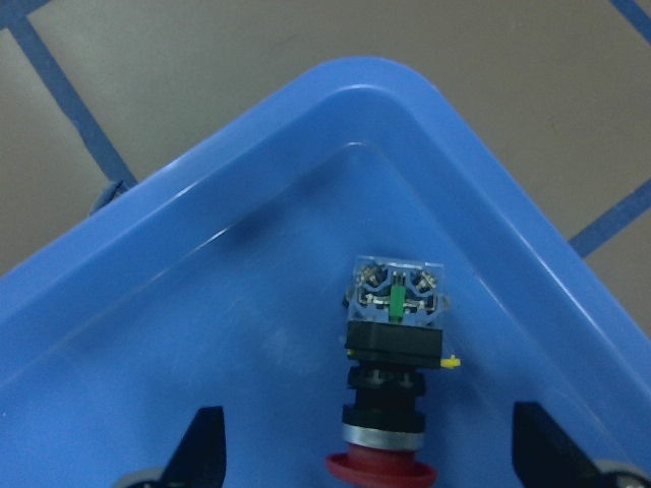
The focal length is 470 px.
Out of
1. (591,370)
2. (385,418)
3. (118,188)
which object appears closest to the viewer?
(385,418)

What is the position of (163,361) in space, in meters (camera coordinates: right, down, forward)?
(-0.065, 0.046, 0.184)

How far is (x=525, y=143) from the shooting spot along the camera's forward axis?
0.205m

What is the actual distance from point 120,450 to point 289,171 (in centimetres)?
12.6

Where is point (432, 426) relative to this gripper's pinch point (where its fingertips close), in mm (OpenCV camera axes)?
(28, 12, 21)

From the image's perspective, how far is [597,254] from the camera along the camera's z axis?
197mm

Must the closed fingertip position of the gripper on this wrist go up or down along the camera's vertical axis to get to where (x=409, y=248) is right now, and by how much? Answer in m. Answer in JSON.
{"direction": "up", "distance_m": 0.056}

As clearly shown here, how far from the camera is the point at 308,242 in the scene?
0.193 m

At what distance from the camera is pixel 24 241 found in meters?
0.194

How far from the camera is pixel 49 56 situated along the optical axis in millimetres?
209

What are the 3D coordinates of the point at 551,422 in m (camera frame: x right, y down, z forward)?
(0.061, 0.050, 0.130)

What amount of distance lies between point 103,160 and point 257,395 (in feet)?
0.389

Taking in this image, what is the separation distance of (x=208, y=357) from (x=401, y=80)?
13.1cm

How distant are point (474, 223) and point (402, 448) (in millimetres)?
86

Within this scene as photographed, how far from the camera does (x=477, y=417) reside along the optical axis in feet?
0.598

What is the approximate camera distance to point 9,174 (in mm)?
199

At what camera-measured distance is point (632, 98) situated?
21.0 cm

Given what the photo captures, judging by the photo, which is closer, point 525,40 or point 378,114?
point 378,114

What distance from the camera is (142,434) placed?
17.9 cm

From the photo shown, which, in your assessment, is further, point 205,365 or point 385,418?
point 205,365

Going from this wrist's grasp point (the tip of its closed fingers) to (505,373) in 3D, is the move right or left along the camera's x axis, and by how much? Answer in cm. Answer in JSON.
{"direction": "right", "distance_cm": 5.7}

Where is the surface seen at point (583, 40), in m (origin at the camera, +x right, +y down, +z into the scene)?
(0.116, -0.093, 0.215)

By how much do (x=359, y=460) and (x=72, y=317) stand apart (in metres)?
0.120

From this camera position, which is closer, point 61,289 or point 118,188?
point 61,289

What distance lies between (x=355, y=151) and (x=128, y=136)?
0.098 meters

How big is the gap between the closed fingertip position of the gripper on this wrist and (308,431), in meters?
0.031

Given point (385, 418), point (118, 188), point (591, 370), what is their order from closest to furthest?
point (385, 418)
point (591, 370)
point (118, 188)
